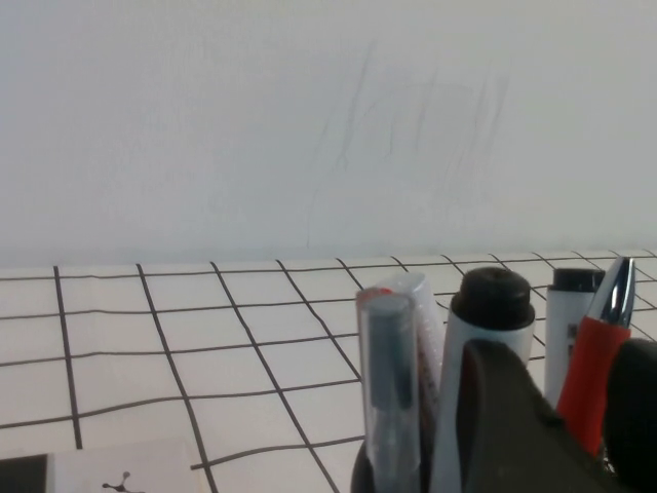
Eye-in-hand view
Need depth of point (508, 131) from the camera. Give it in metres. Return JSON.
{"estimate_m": 0.504}
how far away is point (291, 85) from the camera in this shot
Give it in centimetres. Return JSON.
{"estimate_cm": 41.1}
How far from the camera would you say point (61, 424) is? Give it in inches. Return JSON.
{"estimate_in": 11.6}
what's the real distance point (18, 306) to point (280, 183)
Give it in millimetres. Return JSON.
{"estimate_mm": 185}
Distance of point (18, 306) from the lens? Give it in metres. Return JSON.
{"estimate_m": 0.374}
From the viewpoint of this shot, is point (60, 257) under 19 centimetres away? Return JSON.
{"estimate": false}
